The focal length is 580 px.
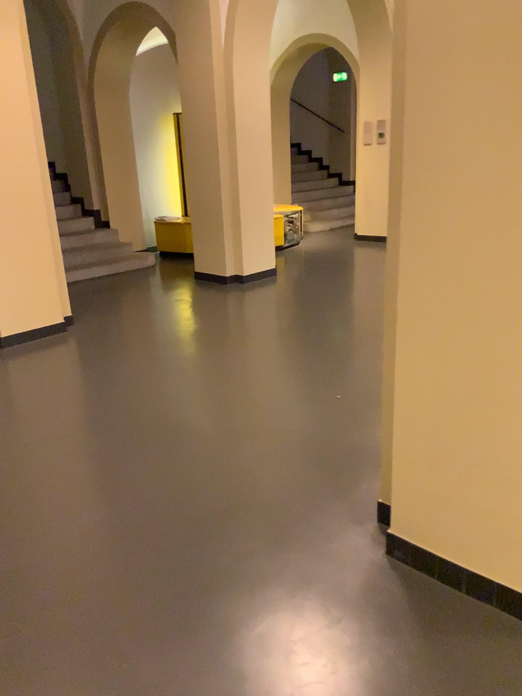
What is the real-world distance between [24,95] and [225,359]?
2555mm

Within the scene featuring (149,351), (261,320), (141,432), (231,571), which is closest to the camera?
(231,571)

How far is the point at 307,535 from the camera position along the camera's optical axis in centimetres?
219

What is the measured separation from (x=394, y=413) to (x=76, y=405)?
209 cm

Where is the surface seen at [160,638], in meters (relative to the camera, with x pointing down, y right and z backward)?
(0.90, -0.30, -1.74)

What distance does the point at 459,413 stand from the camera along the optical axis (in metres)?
1.72

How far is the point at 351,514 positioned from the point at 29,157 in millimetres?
3643

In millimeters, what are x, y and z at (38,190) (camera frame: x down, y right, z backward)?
(-1170, -1729, -4484)

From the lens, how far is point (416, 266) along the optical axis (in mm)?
1752

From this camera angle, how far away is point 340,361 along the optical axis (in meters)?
3.91

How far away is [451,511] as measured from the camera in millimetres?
1830

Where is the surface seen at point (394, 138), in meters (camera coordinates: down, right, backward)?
(-0.62, 0.42, -1.78)

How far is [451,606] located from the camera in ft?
5.95

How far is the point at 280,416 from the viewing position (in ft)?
10.4

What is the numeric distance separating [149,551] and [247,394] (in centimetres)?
146

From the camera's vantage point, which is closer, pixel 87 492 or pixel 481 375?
pixel 481 375

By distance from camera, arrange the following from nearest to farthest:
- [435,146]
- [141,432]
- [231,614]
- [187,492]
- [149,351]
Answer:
[435,146], [231,614], [187,492], [141,432], [149,351]

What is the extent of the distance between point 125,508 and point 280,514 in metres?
0.65

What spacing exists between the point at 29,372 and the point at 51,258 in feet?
3.83

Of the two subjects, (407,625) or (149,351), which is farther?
(149,351)

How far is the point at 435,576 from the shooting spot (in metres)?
1.92

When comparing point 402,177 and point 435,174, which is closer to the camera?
point 435,174

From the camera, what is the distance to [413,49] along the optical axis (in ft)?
5.19
